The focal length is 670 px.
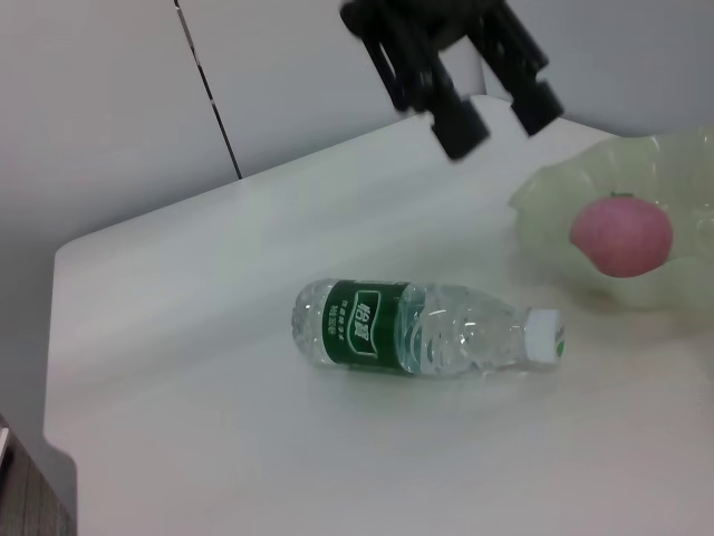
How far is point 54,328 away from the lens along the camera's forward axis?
2.105ft

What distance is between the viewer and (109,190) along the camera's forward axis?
2.752 feet

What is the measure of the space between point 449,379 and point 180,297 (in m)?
0.301

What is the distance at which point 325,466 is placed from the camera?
0.403m

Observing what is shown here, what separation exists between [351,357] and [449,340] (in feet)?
0.227

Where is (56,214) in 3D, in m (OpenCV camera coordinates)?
(-0.372, -0.066, 0.824)

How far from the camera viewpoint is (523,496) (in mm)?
352

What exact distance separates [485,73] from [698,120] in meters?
0.366

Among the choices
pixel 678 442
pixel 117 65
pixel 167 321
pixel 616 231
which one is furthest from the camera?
pixel 117 65

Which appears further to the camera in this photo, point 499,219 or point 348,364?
point 499,219

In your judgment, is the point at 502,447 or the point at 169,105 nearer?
the point at 502,447

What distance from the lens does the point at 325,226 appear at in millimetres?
695

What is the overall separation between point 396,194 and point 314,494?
401 millimetres

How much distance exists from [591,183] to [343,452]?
1.006ft

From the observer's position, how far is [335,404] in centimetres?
44.9

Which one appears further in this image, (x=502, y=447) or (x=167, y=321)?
(x=167, y=321)

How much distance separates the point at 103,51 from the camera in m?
0.773

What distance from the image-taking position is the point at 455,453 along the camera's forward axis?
15.23 inches

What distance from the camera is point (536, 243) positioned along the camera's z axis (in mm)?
475

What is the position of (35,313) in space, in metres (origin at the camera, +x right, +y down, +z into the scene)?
(-0.415, 0.055, 0.859)

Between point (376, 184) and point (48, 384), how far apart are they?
1.274 feet

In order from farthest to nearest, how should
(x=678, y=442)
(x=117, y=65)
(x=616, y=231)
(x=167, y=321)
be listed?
(x=117, y=65) → (x=167, y=321) → (x=616, y=231) → (x=678, y=442)

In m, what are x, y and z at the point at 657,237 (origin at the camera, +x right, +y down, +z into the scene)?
(0.196, -0.022, 0.455)
